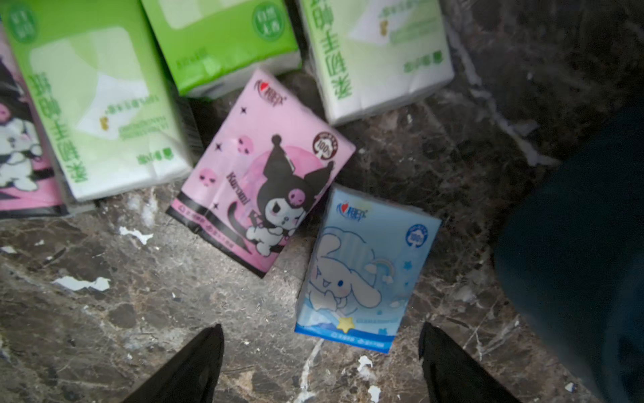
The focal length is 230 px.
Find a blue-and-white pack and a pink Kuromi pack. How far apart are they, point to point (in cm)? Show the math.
Blue-and-white pack: at (372, 248), depth ≈ 9.8 cm
Pink Kuromi pack: at (273, 158), depth ≈ 9.5 cm
Offset across the image ≈ 5.5 cm
Depth offset = 9.8 - 9.5 = 0.3 cm
Total distance = √(offset across the image² + depth offset²) = √(5.5² + 0.3²) = 5.5 cm
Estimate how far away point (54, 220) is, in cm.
12.6
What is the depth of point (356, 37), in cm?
8.9
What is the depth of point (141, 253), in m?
0.131
